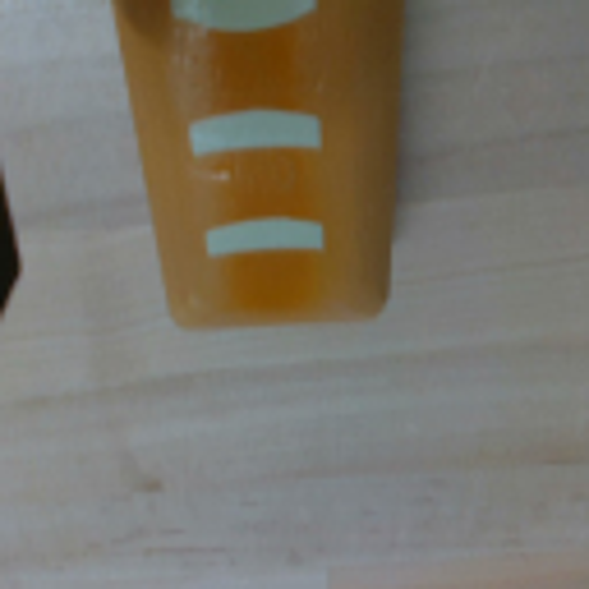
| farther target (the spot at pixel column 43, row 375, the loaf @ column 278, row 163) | the spot at pixel column 43, row 375 |
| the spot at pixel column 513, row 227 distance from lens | 13.0 cm |
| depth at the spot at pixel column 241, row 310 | 10.7 cm |
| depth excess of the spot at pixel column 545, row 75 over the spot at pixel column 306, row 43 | 3.0 cm |
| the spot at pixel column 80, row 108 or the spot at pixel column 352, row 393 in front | the spot at pixel column 80, row 108 |
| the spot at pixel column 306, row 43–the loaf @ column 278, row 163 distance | 1.5 cm |
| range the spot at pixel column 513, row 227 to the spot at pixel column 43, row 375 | 12.1 cm |
